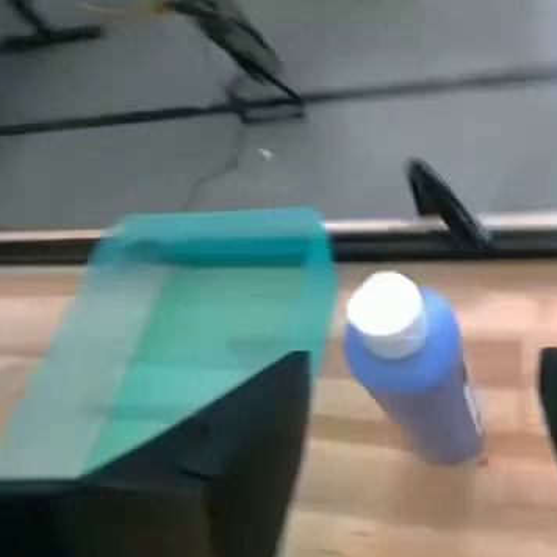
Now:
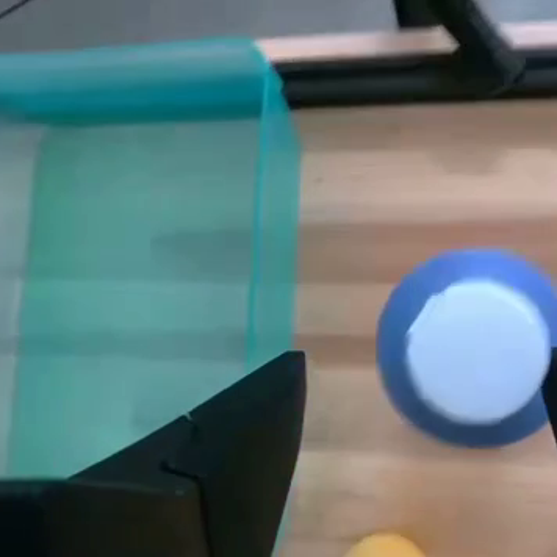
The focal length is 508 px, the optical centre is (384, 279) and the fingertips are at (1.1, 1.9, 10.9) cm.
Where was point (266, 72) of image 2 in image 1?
[319, 228]
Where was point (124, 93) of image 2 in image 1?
[230, 243]
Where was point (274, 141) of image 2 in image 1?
[318, 278]
